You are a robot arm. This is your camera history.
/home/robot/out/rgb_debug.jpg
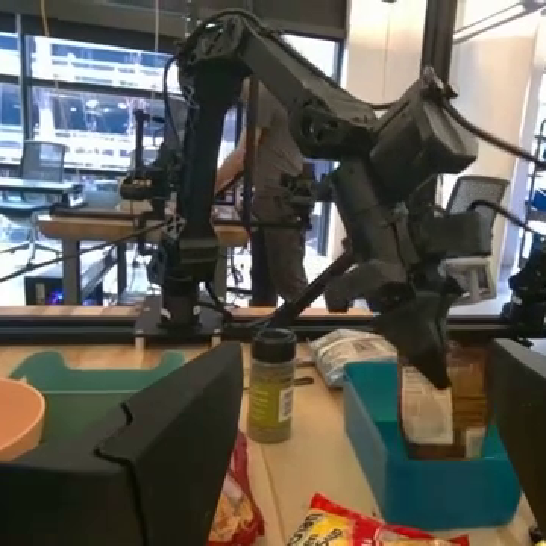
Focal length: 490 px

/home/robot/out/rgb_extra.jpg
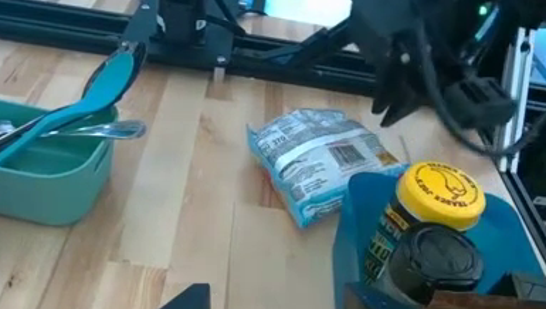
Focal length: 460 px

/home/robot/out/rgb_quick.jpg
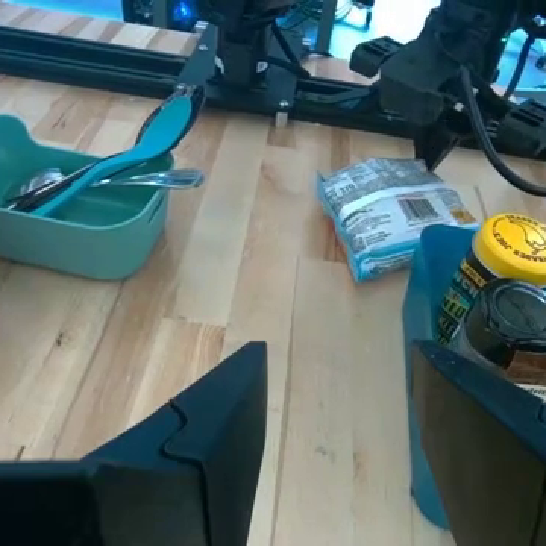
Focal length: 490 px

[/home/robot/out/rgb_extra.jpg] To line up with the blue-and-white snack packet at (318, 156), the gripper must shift right.
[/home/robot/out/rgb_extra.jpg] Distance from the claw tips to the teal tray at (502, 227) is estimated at 28.7 cm.
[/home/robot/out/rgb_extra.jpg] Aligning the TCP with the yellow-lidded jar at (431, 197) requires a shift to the right.
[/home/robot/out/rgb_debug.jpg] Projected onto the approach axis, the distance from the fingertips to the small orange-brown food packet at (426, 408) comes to 24.8 cm.
